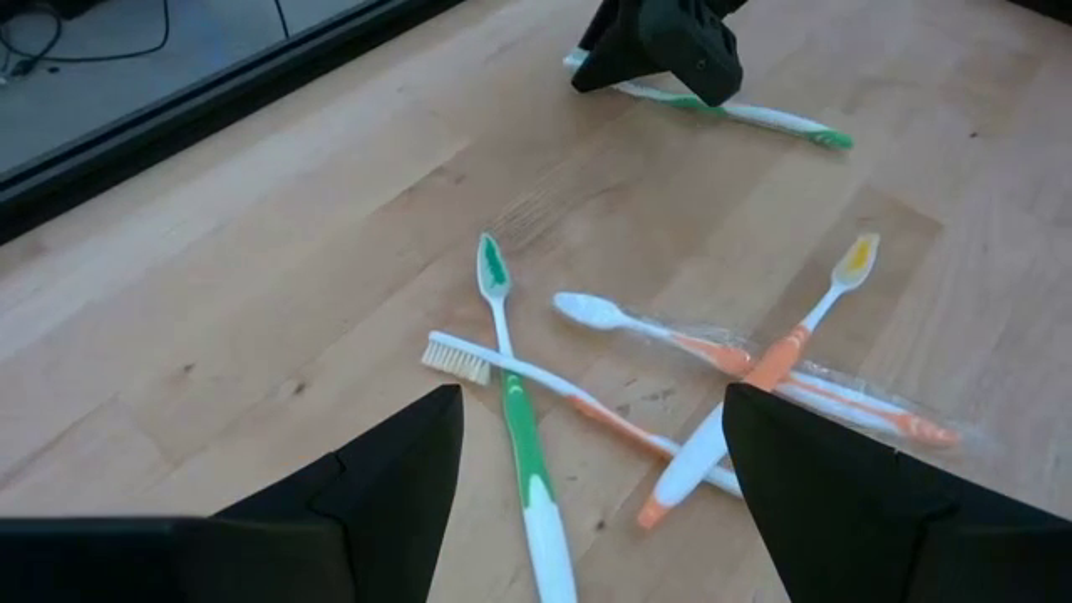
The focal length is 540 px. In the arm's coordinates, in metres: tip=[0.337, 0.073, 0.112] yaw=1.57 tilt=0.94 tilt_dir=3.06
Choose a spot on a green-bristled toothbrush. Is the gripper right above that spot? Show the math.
Green-bristled toothbrush: at (545, 530)
Going straight down, the gripper lands at: (538, 524)
Offset right in the image ≈ 0.003 m
Offset up in the image ≈ -0.002 m
Image right, in the arm's axes = (cos(yaw), sin(yaw)) = (cos(1.57), sin(1.57)) = (0.001, 1.000)
Image up, in the arm's axes = (-sin(yaw), cos(yaw)) = (-1.000, 0.001)
Move = offset right · image right + offset up · image up = 0.003 · (0.001, 1.000) + (-0.002) · (-1.000, 0.001) = (0.002, 0.003) m
New position = tip + move = (0.337, 0.073) + (0.002, 0.003) = (0.339, 0.076) m
Distance to move = √(0.002² + 0.003²) = 0.004 m
Lined up (within 0.02 m)? 0.004 < 0.02, so yes
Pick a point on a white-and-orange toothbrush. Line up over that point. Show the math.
White-and-orange toothbrush: at (456, 357)
Going straight down, the gripper lands at: (538, 524)
Offset right in the image ≈ -0.036 m
Offset up in the image ≈ 0.072 m
Image right, in the arm's axes = (cos(yaw), sin(yaw)) = (cos(1.57), sin(1.57)) = (0.001, 1.000)
Image up, in the arm's axes = (-sin(yaw), cos(yaw)) = (-1.000, 0.001)
Move = offset right · image right + offset up · image up = -0.036 · (0.001, 1.000) + 0.072 · (-1.000, 0.001) = (-0.072, -0.036) m
New position = tip + move = (0.337, 0.073) + (-0.072, -0.036) = (0.265, 0.037) m
Distance to move = √((-0.072)² + (-0.036)²) = 0.080 m
Already lined up (within 0.02 m)? 0.080 ≥ 0.02, so no
